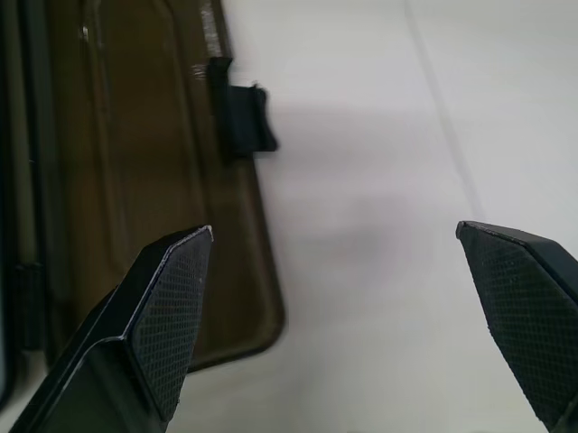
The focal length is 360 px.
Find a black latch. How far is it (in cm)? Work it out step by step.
Position in the image: (246, 134)
Opposite edges: (213, 111), (266, 99)
Size in pixels = √((266 - 213)² + (111 - 99)²) = 54 px
Physical size ≈ 2.7 cm
Distance = focal length × physical size / size in pixels = 360 × 2.7 / 54 = 18.0 cm
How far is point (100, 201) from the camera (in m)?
0.134
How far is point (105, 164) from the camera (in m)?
0.139
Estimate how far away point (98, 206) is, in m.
0.133
